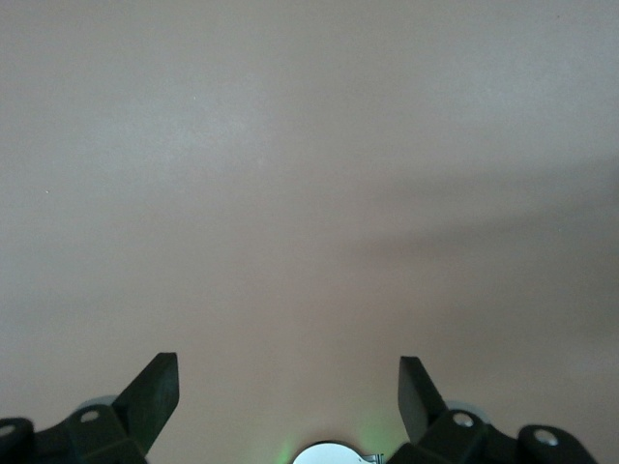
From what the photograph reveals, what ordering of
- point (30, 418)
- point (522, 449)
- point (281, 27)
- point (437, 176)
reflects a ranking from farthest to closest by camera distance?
1. point (30, 418)
2. point (437, 176)
3. point (281, 27)
4. point (522, 449)

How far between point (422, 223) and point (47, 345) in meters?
0.691

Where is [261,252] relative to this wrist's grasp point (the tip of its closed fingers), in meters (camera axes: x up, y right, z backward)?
(0.034, -0.074, -0.461)

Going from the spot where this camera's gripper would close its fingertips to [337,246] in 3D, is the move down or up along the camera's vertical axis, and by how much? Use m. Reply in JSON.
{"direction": "up", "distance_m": 0.046}

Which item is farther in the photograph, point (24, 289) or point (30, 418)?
point (30, 418)

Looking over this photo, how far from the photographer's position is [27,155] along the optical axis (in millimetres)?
593

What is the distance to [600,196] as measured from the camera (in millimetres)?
601

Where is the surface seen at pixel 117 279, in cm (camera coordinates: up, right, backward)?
(-7.5, -33.4, -63.8)

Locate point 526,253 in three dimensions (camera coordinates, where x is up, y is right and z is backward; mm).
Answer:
(-30, 358, -622)

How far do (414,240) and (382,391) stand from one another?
0.285 metres

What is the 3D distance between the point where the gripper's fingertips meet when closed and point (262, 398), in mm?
579

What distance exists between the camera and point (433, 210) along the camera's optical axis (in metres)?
0.608

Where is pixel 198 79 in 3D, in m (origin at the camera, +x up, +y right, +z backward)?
(0.238, -0.173, -0.566)

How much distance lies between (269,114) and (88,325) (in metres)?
0.484

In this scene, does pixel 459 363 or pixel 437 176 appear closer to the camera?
pixel 437 176

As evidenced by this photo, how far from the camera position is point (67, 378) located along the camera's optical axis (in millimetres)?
680

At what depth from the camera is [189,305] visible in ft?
2.123

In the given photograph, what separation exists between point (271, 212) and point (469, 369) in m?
0.450

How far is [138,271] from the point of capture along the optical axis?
2.081 feet

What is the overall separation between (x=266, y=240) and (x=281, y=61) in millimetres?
277

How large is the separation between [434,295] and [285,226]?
0.279 metres

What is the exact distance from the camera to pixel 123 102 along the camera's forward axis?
574 mm

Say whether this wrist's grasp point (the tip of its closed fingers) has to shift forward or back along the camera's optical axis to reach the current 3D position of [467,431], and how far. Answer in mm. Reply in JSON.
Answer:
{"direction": "back", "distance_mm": 65}

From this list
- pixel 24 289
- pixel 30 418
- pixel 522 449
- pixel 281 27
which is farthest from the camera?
pixel 30 418

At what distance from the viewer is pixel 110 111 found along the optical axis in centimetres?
57.7

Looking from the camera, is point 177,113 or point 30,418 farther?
point 30,418

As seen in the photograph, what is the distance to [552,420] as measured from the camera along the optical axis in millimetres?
690
